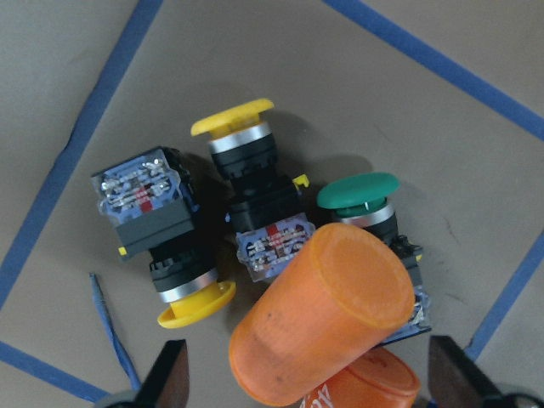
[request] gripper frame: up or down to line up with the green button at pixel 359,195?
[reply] up
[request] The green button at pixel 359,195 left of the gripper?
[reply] nope
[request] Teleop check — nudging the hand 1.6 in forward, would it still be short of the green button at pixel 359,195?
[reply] nope
